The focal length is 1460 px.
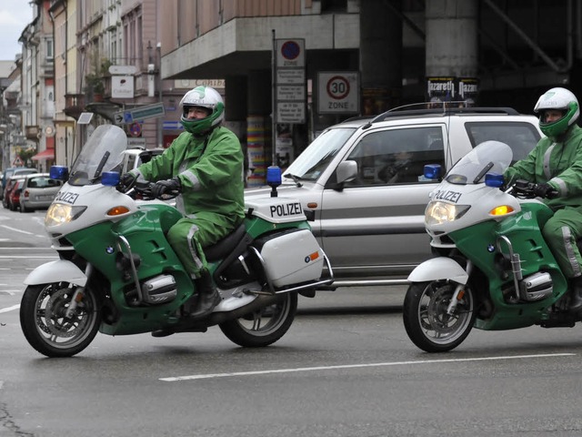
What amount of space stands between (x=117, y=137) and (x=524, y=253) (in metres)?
2.94

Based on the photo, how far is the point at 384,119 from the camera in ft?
45.5

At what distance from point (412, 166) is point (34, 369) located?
5.45 m

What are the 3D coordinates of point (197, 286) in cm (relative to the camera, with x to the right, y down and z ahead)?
(-65, 47, 1016)

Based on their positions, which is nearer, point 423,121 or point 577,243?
point 577,243

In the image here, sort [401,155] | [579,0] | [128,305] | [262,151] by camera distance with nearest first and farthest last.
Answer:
[128,305], [401,155], [579,0], [262,151]

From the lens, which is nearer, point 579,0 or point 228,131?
point 228,131

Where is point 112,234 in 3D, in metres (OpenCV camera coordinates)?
(-1.20, 0.11, 9.77)

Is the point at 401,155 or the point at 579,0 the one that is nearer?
the point at 401,155

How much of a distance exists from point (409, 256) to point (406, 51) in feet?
83.5

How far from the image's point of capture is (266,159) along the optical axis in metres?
45.0

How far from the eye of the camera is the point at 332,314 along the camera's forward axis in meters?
13.7

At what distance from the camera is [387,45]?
108ft

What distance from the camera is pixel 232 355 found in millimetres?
10117

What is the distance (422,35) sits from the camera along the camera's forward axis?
33.2 meters

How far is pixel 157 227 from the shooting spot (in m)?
9.97

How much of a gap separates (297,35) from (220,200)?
2440cm

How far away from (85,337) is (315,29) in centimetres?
2511

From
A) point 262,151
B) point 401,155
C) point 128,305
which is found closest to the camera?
point 128,305

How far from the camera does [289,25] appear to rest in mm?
34344

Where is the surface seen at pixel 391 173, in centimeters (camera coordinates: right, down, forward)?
(94, -42, 1369)

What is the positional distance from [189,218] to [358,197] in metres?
3.63

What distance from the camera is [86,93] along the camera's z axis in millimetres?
76188
